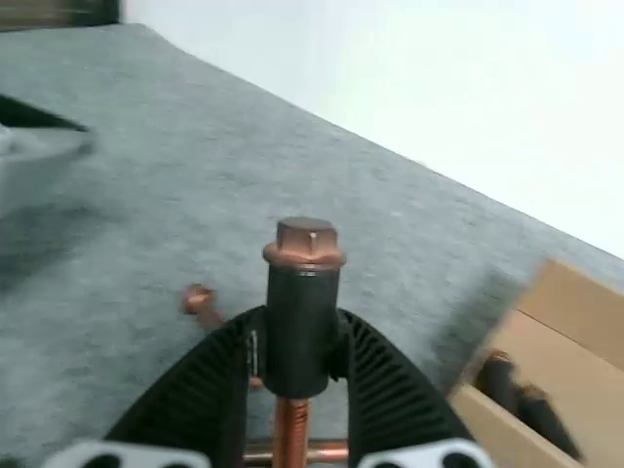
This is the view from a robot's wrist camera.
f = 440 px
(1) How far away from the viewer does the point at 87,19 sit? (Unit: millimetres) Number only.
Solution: 537
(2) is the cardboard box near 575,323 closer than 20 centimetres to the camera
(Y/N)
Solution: N.
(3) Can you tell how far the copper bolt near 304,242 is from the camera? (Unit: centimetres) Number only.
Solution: 11.4
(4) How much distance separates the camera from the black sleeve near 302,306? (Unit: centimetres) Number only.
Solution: 11.3
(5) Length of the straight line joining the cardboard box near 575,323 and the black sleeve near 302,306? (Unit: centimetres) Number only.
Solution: 25.0
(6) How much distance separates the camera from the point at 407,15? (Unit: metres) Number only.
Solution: 0.402
